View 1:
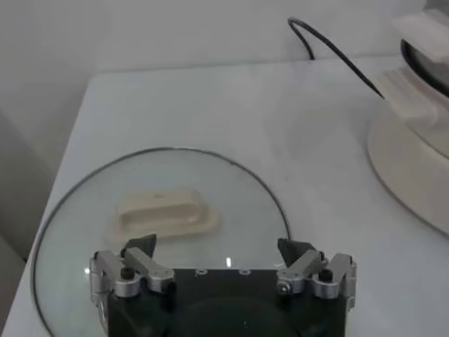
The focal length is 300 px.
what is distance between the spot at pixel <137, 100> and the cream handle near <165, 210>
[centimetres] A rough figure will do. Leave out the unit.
28
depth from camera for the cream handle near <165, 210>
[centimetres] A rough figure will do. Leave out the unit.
29
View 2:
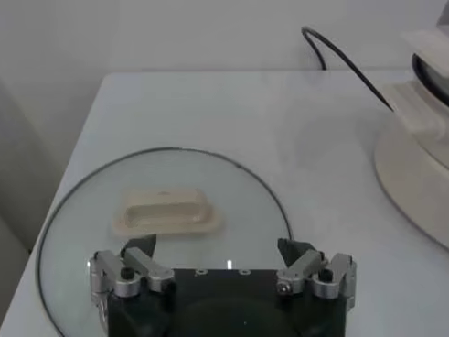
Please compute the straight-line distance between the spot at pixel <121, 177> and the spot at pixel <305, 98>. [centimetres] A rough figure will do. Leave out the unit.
35
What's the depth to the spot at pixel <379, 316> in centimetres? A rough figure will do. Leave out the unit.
29
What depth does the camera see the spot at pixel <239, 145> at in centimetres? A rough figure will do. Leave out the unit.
45
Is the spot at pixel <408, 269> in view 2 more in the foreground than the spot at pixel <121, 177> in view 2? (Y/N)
Y
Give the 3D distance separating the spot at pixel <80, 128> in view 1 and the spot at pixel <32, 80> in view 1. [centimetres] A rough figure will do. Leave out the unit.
20
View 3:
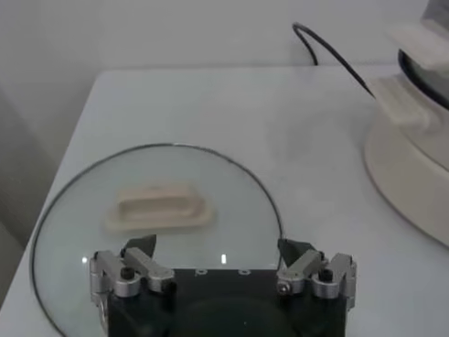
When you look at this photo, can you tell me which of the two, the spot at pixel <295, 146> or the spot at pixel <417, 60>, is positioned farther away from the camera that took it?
spot at pixel <295, 146>
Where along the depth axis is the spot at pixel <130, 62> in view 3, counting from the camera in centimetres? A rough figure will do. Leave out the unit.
58
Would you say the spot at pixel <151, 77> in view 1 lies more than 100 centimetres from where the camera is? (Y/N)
N
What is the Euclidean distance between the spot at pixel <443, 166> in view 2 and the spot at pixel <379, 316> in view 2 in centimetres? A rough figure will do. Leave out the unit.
16
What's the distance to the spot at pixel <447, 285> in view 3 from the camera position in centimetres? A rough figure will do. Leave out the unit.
31
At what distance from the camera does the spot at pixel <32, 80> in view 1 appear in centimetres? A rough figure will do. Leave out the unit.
55
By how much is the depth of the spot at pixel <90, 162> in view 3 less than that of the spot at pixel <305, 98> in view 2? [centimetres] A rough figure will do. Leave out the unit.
14
